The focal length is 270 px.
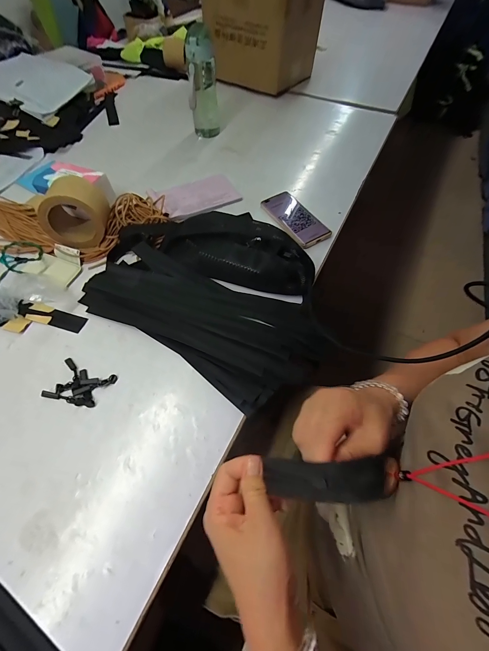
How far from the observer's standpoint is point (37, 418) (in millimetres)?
386

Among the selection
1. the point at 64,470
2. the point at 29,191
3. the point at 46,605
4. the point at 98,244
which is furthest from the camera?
the point at 29,191

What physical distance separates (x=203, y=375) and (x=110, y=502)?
193 millimetres

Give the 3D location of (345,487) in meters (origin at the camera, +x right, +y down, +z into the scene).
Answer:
(0.082, 0.131, 0.221)

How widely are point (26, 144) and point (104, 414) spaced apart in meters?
0.78

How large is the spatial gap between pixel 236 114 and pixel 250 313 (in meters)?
0.94

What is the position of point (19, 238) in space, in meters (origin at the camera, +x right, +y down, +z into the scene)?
(-0.456, -0.176, 0.555)

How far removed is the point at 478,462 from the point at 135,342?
431mm

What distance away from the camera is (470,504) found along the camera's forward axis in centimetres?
18.6

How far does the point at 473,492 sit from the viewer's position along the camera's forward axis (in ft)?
0.62

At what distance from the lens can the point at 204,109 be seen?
75.2cm

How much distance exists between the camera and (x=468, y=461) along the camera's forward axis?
0.651 feet

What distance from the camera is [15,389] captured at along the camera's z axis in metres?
0.41

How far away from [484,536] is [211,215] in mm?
548

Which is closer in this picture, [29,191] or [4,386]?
[4,386]

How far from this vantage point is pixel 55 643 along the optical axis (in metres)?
0.28

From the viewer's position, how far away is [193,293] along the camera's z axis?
19.05 inches

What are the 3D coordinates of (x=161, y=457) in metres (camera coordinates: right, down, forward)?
(-0.109, 0.175, 0.363)

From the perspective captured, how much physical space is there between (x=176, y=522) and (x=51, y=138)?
0.93 m

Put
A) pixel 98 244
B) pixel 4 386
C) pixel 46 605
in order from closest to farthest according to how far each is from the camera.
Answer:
pixel 46 605 → pixel 4 386 → pixel 98 244

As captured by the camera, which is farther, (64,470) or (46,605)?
(64,470)

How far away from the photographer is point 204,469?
35.8 centimetres

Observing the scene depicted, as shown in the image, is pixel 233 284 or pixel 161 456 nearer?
pixel 161 456
